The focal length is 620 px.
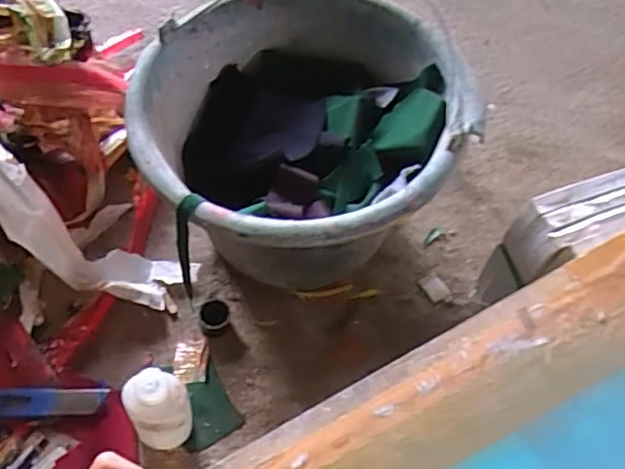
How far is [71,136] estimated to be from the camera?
1.636 ft

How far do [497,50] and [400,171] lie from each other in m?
0.347

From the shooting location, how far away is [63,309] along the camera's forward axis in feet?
1.620

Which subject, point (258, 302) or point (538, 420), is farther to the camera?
point (258, 302)

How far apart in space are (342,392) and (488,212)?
0.295m

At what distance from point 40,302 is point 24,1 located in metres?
0.241

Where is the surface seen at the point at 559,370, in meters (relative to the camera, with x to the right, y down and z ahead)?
(0.125, 0.069, 0.322)

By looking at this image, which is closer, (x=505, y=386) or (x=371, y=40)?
(x=505, y=386)

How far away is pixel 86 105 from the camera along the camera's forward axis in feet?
1.709

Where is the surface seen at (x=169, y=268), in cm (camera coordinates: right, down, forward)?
(-12.0, 2.9, 51.4)

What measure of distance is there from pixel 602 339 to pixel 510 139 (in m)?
0.344

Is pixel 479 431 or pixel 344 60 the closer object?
pixel 479 431

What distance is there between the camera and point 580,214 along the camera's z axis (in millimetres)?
401

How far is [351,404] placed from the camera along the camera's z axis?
34.2cm

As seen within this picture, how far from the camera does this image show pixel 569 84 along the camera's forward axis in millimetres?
682

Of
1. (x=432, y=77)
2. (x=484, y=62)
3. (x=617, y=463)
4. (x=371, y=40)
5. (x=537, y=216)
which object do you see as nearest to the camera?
(x=617, y=463)

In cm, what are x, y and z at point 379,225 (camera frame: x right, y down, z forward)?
(4.1, -0.5, 38.0)

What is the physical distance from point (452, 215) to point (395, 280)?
0.093m

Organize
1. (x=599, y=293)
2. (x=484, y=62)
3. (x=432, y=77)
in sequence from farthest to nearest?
(x=484, y=62) > (x=432, y=77) > (x=599, y=293)

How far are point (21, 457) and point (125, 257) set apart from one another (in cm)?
16.2

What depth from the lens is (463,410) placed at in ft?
1.070

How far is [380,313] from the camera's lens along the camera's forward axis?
0.505m

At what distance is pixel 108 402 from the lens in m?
0.445
